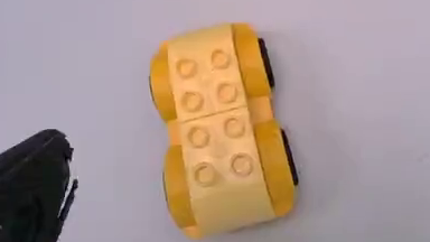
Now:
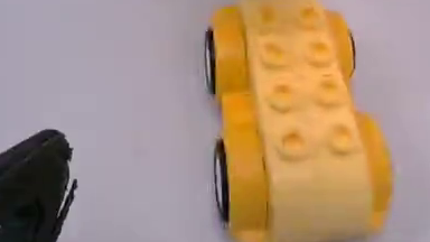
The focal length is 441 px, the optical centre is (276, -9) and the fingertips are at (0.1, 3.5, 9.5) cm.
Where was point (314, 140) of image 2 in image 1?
[221, 169]
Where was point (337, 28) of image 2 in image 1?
[248, 59]
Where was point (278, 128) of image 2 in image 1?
[193, 162]
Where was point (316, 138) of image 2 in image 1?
[222, 167]
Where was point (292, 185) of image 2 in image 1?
[205, 202]
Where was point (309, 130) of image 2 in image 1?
[217, 162]
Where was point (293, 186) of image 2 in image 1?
[206, 203]
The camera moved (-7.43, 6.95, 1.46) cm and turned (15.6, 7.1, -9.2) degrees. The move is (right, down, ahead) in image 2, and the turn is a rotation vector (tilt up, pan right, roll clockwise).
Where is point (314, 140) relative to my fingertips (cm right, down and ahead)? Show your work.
Match in image 1: (221, 169)
Lens distortion: small
Corrected for the turn = (221, 169) rotated by (-15.6, -7.1, 9.2) degrees = (105, 319)
Parallax in x = 105 - 314 = -209 px
Pixels from centre = 105 - 276 = -171 px
Depth = (focal length · move right - pixels from centre · move ahead) / parallax = (441 · (-7.43) - (-171) · 1.46) / (-209) = (-3276.63 - (-249.66)) / (-209) = -3026.97 / (-209) = 14.5 cm
Right of the camera = (x - centre x) · depth / focal length = (314 - 276) · 14.5 / 441 = 1.2 cm
Down from the camera = (y - centre y) · depth / focal length = (140 - (-9)) · 14.5 / 441 = 4.9 cm
Offset = (right, down, depth) - fingertips = (1.2, 4.9, 14.5) - (0.1, 3.5, 9.5) = (1.1, 1.4, 5.0) cm
If I closed now, would that point be between the fingertips? no
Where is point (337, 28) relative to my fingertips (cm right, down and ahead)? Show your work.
Match in image 1: (248, 59)
Lens distortion: small
Corrected for the turn = (248, 59) rotated by (-15.6, -7.1, 9.2) degrees = (166, 182)
Parallax in x = 166 - 337 = -171 px
Pixels from centre = 166 - 276 = -110 px
Depth = (focal length · move right - pixels from centre · move ahead) / parallax = (441 · (-7.43) - (-110) · 1.46) / (-171) = (-3276.63 - (-160.6)) / (-171) = -3116.03 / (-171) = 18.2 cm
Right of the camera = (x - centre x) · depth / focal length = (337 - 276) · 18.2 / 441 = 2.5 cm
Down from the camera = (y - centre y) · depth / focal length = (28 - (-9)) · 18.2 / 441 = 1.5 cm
Offset = (right, down, depth) - fingertips = (2.5, 1.5, 18.2) - (0.1, 3.5, 9.5) = (2.4, -2.0, 8.7) cm
If I closed now, would that point be between the fingertips? no
